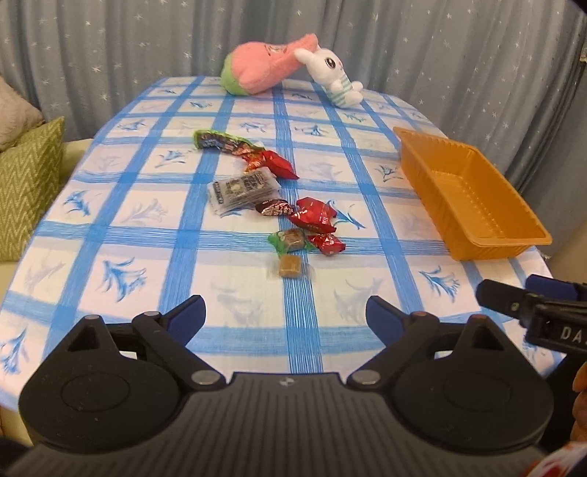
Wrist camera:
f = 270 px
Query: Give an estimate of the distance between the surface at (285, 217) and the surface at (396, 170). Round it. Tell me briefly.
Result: About 24 centimetres, straight-line.
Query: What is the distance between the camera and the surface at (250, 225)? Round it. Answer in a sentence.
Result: I'd estimate 31 centimetres.
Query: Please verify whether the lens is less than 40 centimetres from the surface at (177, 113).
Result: No
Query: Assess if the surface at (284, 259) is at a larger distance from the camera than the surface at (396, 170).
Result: No
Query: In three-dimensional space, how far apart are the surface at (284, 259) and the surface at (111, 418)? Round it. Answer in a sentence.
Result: I get 23 centimetres.
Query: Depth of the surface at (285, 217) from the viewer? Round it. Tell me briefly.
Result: Estimated at 32 centimetres.
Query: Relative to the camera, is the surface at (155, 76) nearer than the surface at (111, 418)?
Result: No
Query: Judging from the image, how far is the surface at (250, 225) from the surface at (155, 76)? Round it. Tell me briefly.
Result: Approximately 76 centimetres.
